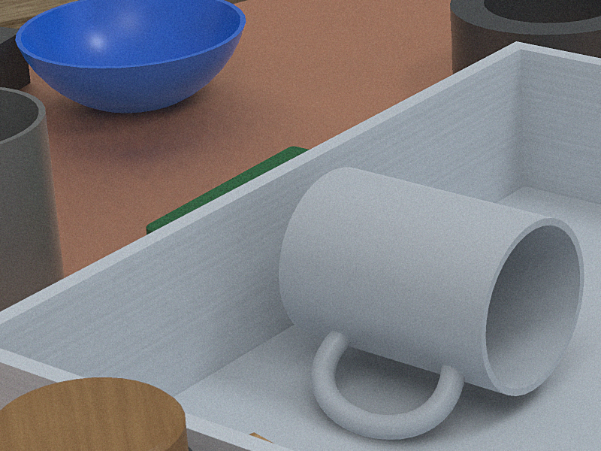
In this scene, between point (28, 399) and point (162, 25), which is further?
point (162, 25)

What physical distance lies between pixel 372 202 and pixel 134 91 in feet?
1.108

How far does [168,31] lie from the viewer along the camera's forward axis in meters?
1.363

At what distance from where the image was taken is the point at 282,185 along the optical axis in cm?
101.3

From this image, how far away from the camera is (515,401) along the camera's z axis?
965mm

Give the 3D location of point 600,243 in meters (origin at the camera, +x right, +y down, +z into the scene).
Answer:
(0.140, 0.009, 1.099)

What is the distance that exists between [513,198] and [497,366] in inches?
7.92

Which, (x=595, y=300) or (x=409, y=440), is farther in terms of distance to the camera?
(x=595, y=300)

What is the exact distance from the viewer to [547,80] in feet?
3.720

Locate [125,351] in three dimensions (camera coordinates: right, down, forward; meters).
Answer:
(-0.071, 0.051, 0.956)

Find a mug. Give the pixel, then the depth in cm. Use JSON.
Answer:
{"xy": [427, 291], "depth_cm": 92.6}

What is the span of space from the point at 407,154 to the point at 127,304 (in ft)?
0.619

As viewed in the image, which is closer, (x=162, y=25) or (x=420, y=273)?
(x=420, y=273)

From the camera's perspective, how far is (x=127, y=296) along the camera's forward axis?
3.115 ft

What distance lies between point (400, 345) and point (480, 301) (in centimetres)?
4.9

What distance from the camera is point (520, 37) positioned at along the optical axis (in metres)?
1.238

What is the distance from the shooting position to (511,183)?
1.157m

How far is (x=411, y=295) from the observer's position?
3.055 ft
